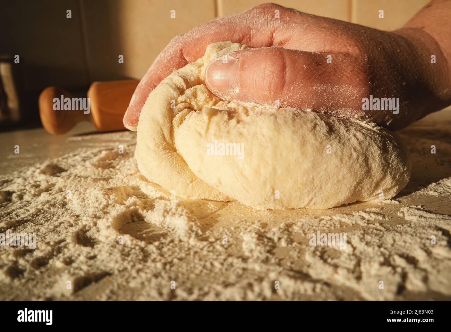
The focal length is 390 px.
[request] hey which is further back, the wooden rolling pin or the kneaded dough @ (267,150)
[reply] The wooden rolling pin is the farther one.
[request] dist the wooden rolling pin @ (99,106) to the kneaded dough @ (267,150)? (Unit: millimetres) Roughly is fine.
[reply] Just about 213mm.
